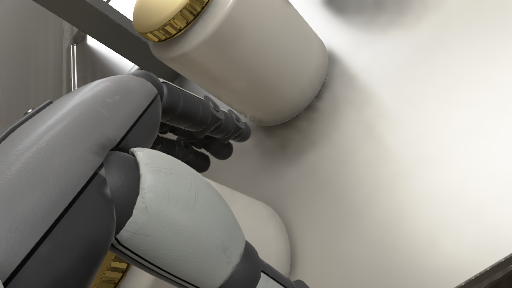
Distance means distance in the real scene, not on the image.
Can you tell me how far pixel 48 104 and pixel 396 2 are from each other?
0.482 m

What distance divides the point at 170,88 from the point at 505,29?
39.1cm

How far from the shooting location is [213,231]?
0.082 meters

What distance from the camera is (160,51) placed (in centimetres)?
40.3

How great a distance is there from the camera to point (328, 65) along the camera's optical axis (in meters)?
0.500

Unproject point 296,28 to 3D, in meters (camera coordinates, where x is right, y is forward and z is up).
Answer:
(0.049, 0.434, 0.140)

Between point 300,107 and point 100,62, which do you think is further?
point 100,62

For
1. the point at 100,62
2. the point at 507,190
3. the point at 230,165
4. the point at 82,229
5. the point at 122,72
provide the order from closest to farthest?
1. the point at 82,229
2. the point at 507,190
3. the point at 230,165
4. the point at 122,72
5. the point at 100,62

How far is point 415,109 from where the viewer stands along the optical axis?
1.304 ft

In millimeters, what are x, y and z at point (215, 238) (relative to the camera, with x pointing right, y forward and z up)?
(-9, 83, -22)

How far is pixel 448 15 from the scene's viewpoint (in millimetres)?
416

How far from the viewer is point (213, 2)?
0.360 meters

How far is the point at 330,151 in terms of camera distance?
445 millimetres

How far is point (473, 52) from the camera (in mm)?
382

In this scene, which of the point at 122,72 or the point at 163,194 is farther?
the point at 122,72

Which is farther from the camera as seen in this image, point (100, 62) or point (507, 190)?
point (100, 62)

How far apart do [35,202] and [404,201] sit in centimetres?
36.6

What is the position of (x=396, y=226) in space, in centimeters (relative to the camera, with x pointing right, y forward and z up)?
(14.2, 36.3, -8.4)

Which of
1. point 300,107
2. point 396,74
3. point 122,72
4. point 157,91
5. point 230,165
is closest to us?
point 157,91

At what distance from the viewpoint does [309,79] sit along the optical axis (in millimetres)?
465

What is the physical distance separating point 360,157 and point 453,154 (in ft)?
0.317

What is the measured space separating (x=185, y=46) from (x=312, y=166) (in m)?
0.210

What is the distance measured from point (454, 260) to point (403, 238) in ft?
0.156
